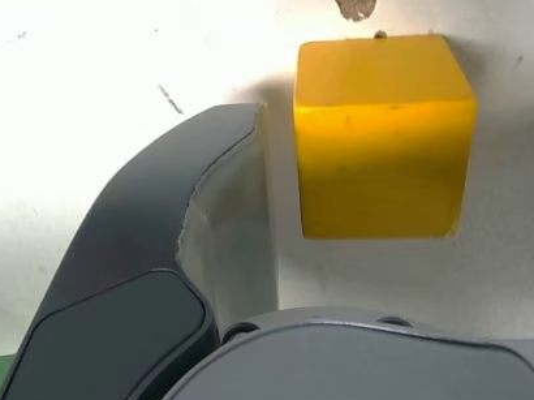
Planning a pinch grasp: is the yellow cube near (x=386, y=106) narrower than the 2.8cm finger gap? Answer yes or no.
No

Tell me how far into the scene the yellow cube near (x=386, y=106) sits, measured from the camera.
That's 11.0cm.

